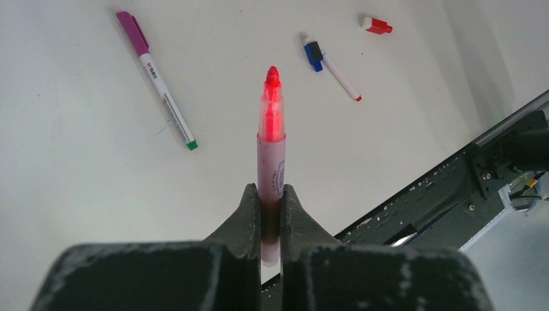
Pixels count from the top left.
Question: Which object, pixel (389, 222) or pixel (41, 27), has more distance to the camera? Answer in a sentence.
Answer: Comparing pixel (389, 222) with pixel (41, 27), the object at greater depth is pixel (389, 222).

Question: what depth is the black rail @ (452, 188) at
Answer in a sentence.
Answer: In camera coordinates, the black rail @ (452, 188) has a depth of 404 mm.

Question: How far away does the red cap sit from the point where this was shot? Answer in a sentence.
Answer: The z-distance from the camera to the red cap is 352 mm.

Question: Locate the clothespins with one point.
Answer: I can't see the clothespins here.

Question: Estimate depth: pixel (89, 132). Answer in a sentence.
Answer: The depth of pixel (89, 132) is 249 mm.

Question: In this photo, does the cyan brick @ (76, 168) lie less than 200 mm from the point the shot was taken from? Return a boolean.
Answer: This photo doesn't show any cyan brick.

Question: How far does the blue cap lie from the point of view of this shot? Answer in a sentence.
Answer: The distance between the lens and the blue cap is 319 mm.

